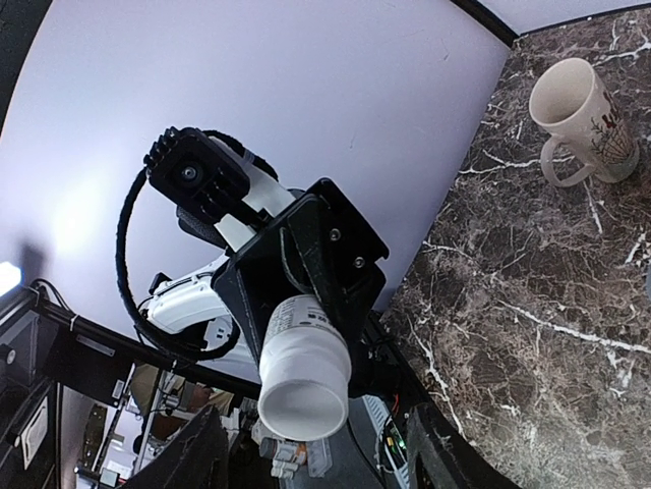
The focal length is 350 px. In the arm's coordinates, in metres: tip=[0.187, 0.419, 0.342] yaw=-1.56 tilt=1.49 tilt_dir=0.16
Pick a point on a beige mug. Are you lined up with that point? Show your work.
Beige mug: pixel (582, 120)
Going straight down, the gripper lands at: (336, 426)
Gap right in the picture ≈ 0.168 m
Gap up in the picture ≈ 0.233 m
Picture right, in the arm's axes = (cos(yaw), sin(yaw)) = (cos(-1.56), sin(-1.56)) = (0.011, -1.000)
Picture up, in the arm's axes = (-sin(yaw), cos(yaw)) = (1.000, 0.011)
Move = gap right · picture right + gap up · picture up = 0.168 · (0.011, -1.000) + 0.233 · (1.000, 0.011) = (0.235, -0.165) m
Target = tip + move = (0.187, 0.419) + (0.235, -0.165) = (0.422, 0.254) m
Distance to move = √(0.235² + (-0.165)²) = 0.287 m
Lined up (within 0.02 m)? 0.287 ≥ 0.02, so no
